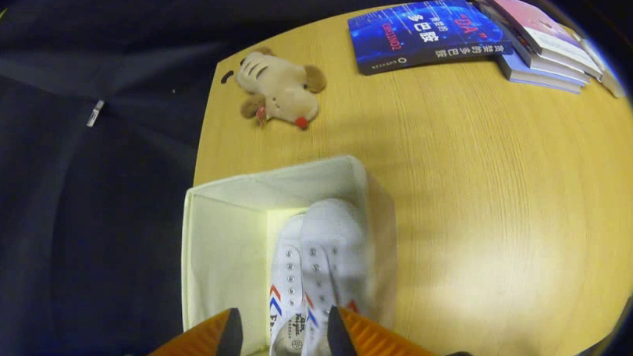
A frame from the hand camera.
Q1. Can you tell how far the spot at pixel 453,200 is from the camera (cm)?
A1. ~29.5 cm

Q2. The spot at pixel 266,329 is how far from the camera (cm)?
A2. ~32.8 cm

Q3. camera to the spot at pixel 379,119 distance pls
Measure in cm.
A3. ~38.0 cm

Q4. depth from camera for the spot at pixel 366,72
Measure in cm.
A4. ~40.4 cm

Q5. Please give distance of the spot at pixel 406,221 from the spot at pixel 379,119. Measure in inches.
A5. ~7.1 in

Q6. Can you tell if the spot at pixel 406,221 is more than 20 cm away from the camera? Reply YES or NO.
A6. YES

